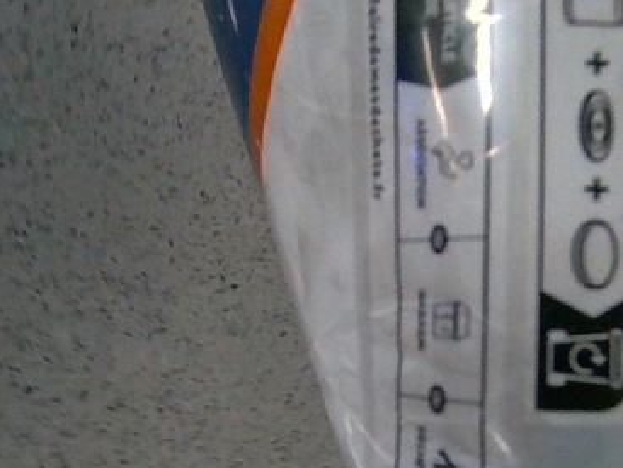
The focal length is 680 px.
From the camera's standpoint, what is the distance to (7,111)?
0.824 ft

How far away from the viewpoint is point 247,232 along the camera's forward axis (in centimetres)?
27.0

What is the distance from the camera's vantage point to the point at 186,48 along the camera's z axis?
27.9cm

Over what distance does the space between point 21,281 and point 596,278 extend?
0.740 ft

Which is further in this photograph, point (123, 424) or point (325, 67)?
point (123, 424)

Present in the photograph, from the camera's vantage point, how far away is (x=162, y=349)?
0.25 metres

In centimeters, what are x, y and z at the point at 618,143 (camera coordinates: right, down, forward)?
(2.3, -0.7, 5.0)

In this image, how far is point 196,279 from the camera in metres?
0.26

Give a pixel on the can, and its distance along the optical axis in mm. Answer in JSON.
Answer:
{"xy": [514, 228], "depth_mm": 52}

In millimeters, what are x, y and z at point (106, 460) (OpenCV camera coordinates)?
(-71, 79, 236)

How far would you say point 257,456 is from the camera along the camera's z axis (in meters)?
0.25

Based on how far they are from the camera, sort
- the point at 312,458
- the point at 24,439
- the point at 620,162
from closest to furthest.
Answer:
the point at 620,162 < the point at 24,439 < the point at 312,458

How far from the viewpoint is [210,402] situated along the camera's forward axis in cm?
25.2

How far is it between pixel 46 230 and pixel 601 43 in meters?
0.23

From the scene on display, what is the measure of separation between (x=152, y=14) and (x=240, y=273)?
0.10m

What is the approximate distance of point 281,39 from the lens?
6.5cm

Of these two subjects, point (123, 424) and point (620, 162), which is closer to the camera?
point (620, 162)

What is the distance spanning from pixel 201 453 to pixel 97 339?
0.181ft
